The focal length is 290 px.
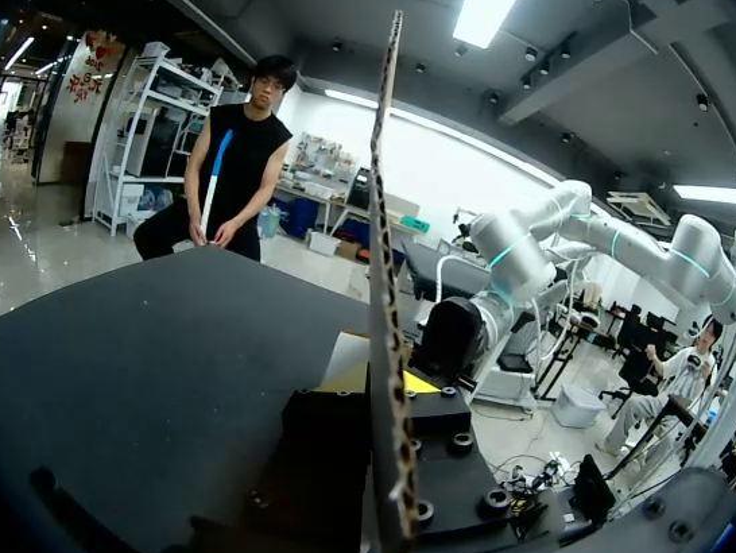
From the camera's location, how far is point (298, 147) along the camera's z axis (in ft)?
15.497

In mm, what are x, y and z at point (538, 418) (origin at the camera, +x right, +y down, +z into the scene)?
(1242, 1077, 1642)

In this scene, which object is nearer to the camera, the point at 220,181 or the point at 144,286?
the point at 144,286

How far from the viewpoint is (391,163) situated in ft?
15.249

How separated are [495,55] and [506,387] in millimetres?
3666

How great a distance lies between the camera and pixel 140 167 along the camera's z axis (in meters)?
2.037

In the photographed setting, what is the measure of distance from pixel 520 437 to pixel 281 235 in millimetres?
4177

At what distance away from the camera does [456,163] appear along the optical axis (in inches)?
179.32

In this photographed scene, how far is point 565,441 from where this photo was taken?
1.408 meters

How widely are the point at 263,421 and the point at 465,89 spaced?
16.601 feet

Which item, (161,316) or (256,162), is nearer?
(161,316)

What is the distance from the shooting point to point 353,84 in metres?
3.932

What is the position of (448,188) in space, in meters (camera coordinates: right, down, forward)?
(1.391, -1.531, 4.648)

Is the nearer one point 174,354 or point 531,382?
point 174,354

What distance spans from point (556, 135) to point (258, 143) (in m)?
5.016

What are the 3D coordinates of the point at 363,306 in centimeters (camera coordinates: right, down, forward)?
(-1.2, 7.4, 69.6)

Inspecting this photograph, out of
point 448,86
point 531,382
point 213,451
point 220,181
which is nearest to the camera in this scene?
point 213,451

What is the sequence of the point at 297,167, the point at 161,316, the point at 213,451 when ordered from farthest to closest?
the point at 297,167, the point at 161,316, the point at 213,451

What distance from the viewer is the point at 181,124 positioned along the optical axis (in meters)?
2.606

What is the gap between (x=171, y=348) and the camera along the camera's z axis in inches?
12.03

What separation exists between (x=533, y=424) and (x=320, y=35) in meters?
5.639

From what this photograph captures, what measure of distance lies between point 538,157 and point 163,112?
18.369 feet

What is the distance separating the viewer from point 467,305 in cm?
35.3
